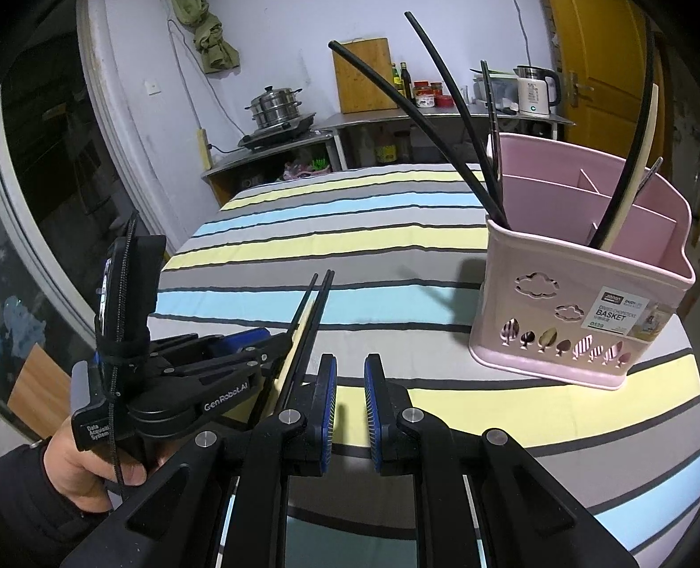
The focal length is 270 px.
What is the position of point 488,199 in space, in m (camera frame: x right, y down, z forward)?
(0.067, -0.041, 0.116)

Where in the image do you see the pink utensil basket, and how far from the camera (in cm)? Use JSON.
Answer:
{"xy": [571, 308], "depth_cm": 11.4}

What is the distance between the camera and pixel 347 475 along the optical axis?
138mm

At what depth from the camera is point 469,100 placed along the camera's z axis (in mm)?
1116

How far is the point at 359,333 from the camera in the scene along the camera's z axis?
0.224 meters

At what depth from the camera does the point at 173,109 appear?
3.073ft

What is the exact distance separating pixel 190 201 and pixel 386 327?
134.9cm

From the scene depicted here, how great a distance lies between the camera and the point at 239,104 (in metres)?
1.339

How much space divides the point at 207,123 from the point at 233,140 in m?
0.251

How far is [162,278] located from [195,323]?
182 mm

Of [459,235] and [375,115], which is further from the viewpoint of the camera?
[375,115]

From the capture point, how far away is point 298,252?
33.8cm

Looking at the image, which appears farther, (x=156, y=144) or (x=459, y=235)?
(x=156, y=144)

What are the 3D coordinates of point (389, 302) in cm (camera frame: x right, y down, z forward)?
(3.5, 1.6, 24.1)

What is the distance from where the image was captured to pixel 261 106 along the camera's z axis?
1.097 meters

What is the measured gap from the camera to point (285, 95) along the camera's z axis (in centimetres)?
108.6

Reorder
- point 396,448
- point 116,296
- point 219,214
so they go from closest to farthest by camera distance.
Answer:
point 396,448, point 116,296, point 219,214

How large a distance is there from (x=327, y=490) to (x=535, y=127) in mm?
1676
